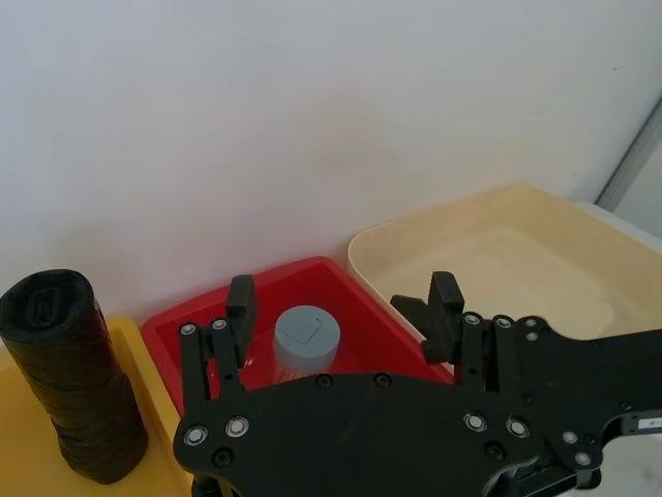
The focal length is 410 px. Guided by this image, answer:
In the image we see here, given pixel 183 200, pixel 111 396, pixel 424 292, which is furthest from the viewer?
pixel 424 292

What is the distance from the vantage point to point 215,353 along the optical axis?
0.146 m

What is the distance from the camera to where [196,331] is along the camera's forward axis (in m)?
0.151

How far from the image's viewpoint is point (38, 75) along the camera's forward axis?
19.8 cm

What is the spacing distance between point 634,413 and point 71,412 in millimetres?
277

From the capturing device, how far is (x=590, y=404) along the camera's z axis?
18.6cm

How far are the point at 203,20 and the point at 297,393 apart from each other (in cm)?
21.7

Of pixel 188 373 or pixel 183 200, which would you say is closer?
pixel 188 373

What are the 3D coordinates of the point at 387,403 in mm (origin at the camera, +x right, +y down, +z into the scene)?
(16, 42, 111)

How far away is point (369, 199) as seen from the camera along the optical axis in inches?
16.73

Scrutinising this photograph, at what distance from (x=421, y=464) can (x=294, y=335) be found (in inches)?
8.48

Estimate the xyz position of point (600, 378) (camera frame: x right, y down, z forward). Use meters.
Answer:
(0.129, 0.062, 0.193)

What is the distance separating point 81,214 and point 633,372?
1.019 ft

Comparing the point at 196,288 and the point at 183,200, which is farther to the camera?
the point at 196,288

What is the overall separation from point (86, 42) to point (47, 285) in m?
0.123

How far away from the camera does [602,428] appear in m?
0.178

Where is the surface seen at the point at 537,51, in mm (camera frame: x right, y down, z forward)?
(233, -222, 453)

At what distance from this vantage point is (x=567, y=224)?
59.3 cm

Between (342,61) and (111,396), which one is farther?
(342,61)

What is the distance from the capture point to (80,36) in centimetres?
20.0

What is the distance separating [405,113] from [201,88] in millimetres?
204

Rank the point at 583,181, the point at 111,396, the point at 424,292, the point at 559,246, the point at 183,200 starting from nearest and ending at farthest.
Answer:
1. the point at 111,396
2. the point at 183,200
3. the point at 424,292
4. the point at 559,246
5. the point at 583,181

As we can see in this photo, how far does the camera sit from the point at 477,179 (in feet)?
1.778
